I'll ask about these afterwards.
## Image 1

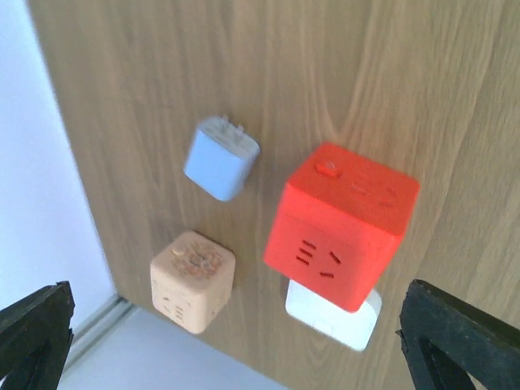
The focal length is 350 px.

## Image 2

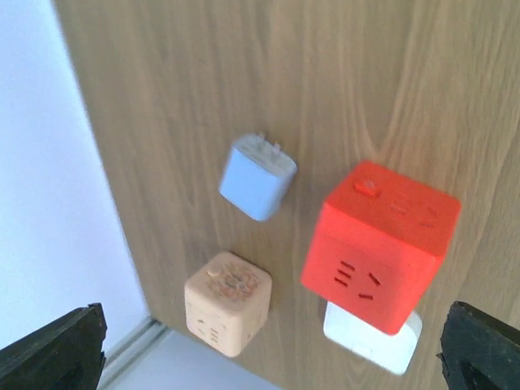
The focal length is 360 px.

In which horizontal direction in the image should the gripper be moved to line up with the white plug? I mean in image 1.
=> right
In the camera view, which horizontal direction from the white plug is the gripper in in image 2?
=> left
